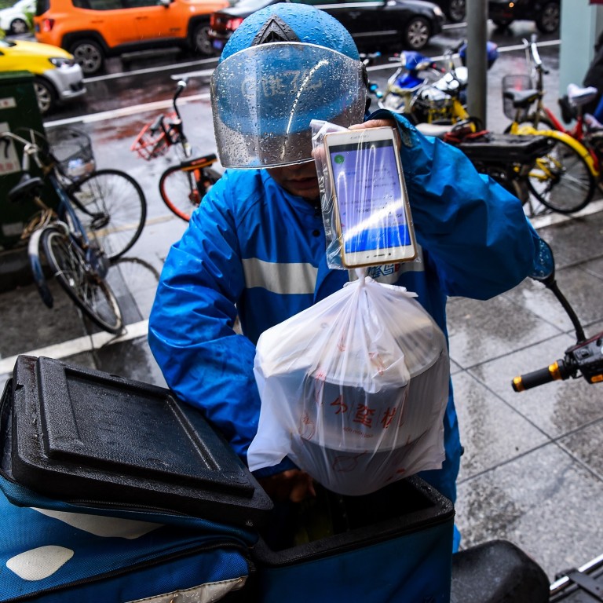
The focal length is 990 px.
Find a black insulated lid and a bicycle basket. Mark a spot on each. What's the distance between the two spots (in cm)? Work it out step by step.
Black insulated lid: pixel (123, 445), depth: about 126.2 cm
Bicycle basket: pixel (71, 152), depth: about 446.7 cm
Gap across the image: about 117.5 cm
Depth gap = 446.7 - 126.2 = 320.5 cm
Distance = sqrt(gap across the image^2 + depth gap^2) = sqrt(117.5^2 + 320.5^2) = 341.4 cm
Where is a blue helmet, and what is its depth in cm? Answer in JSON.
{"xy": [283, 85], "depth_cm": 144.0}
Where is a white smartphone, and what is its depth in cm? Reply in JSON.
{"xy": [370, 198], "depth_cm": 127.5}
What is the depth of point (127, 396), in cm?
144.3
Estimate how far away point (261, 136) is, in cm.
145.8
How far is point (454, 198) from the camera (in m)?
1.395
